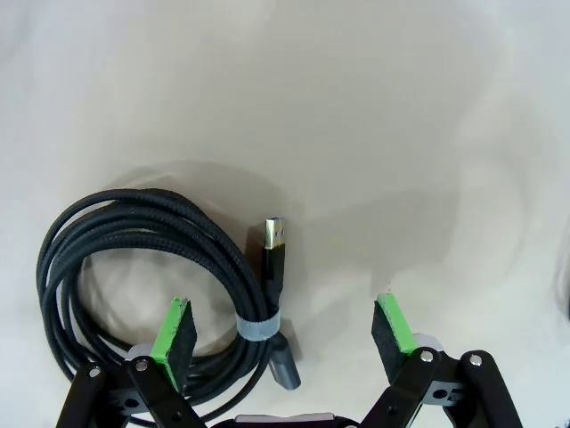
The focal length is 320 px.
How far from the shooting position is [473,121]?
0.444ft

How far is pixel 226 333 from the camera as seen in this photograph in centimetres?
16.1

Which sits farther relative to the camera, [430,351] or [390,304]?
[390,304]

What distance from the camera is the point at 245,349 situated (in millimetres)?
150

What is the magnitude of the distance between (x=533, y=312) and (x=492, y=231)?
9.5 centimetres

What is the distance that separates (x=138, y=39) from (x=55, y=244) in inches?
3.93

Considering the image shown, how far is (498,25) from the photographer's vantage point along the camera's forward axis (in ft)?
0.39

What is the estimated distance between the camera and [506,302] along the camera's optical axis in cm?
17.3

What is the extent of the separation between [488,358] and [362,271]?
7.8 centimetres

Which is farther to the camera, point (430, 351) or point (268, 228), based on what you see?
point (268, 228)

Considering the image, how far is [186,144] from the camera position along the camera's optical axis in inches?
5.15

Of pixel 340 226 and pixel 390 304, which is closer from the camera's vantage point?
pixel 390 304

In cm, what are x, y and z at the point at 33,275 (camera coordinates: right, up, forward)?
(-14.4, -3.2, 14.4)

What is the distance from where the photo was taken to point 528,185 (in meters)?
0.15

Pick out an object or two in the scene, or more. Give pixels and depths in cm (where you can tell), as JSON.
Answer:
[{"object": "counter", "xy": [356, 106], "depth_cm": 13.1}, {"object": "coiled black braided cable", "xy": [107, 223]}]

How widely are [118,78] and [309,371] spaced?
0.597ft

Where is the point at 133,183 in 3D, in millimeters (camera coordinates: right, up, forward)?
(-68, 16, 134)

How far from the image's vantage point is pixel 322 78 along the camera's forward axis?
0.414 feet
